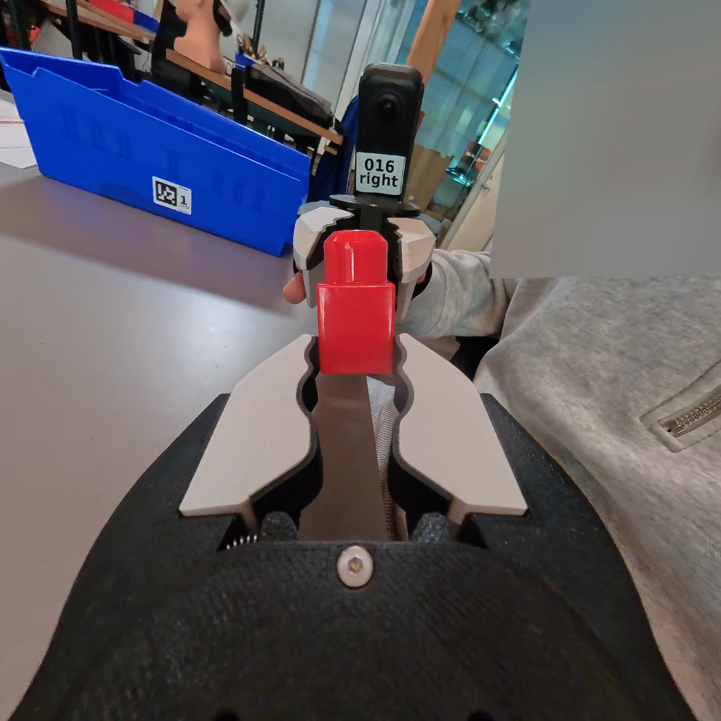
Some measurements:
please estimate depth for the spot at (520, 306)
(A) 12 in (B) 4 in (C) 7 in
A
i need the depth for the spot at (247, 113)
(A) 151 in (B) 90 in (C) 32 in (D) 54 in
D
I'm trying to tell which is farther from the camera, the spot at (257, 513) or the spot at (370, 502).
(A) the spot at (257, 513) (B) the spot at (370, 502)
B
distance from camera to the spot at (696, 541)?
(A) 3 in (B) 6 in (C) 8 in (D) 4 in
B
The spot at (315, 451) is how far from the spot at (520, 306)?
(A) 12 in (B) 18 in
A
